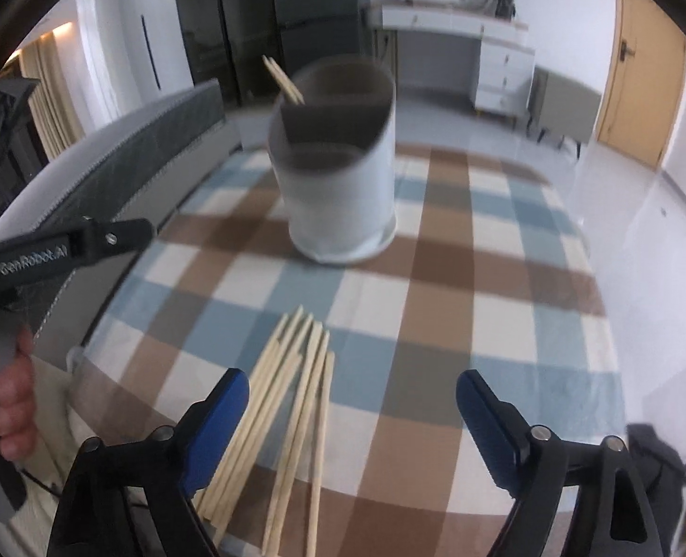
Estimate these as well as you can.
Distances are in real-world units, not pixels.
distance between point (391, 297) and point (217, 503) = 23 cm
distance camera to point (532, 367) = 20 cm
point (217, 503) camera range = 15 cm
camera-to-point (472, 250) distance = 29 cm
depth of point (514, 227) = 31 cm
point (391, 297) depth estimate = 26 cm
